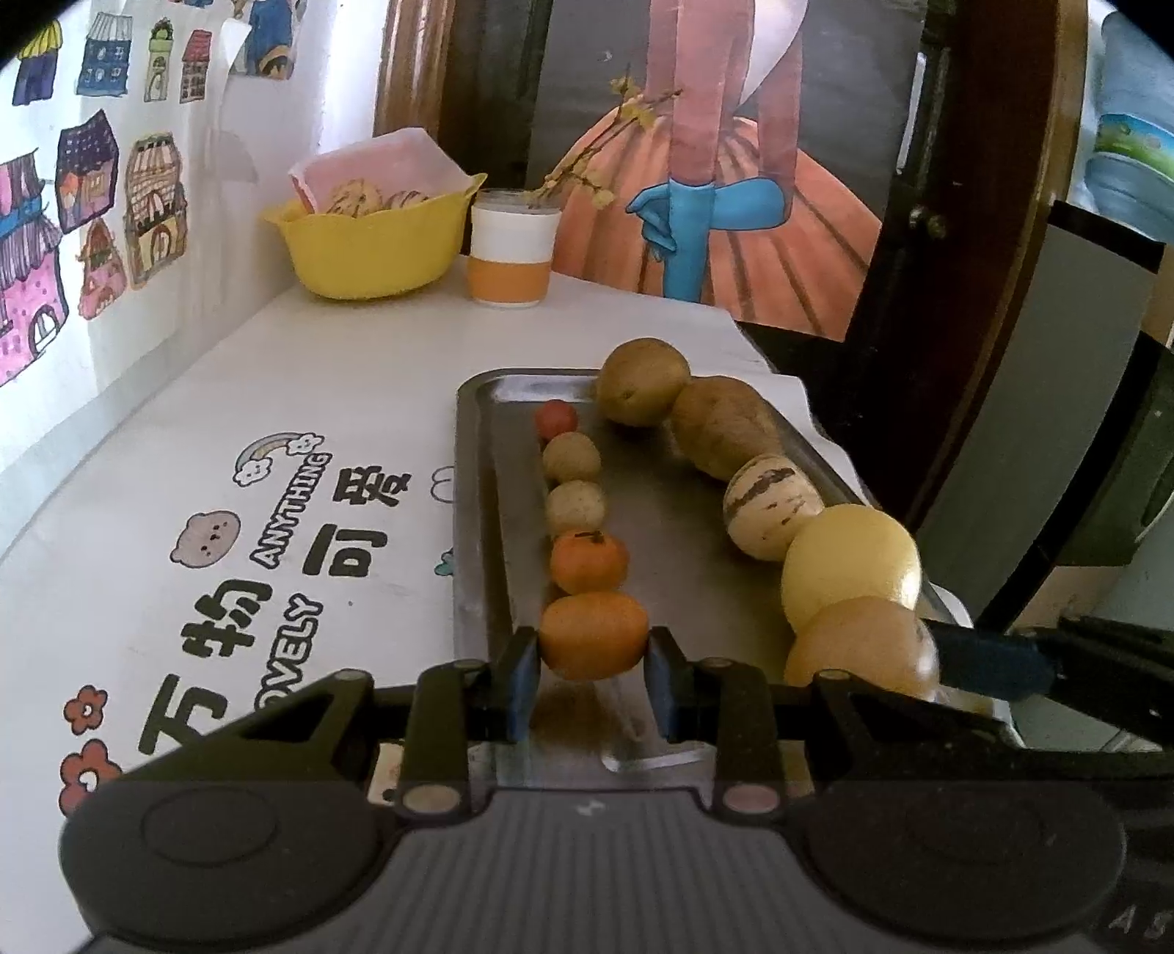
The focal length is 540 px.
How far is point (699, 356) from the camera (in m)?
0.453
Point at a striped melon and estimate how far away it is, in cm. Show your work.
Pixel: (773, 505)
Edges: (736, 546), (797, 468)
Apparent size = √((797 - 736)² + (546 - 468)²) = 99 px
True size ≈ 4.3 cm
Distance from the camera = focal length · true size / apparent size = 540 · 4.3 / 99 = 23.5 cm
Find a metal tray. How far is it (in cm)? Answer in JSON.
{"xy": [470, 514], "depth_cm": 22.4}
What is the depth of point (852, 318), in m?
0.867
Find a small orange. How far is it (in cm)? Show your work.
Pixel: (589, 562)
Edges: (549, 566), (628, 560)
Apparent size = √((628 - 549)² + (566 - 560)²) = 79 px
True size ≈ 3.0 cm
Distance from the camera = focal length · true size / apparent size = 540 · 3.0 / 79 = 20.5 cm
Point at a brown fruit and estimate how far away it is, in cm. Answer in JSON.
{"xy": [643, 380], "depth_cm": 29.5}
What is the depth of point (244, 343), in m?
0.366
